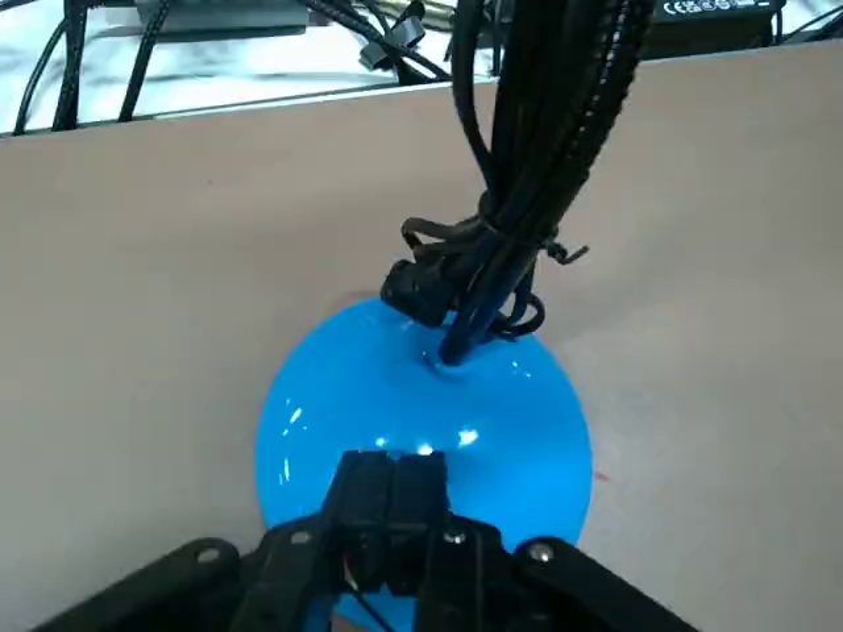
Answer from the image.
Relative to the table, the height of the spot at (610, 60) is 15.6 centimetres.
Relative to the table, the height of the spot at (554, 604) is 12.1 centimetres.
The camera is 21.8 centimetres above the table.
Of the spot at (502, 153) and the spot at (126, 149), the spot at (502, 153) is higher.
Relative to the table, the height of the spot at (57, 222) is 0.0 centimetres.
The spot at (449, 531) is 10.7 centimetres above the table.
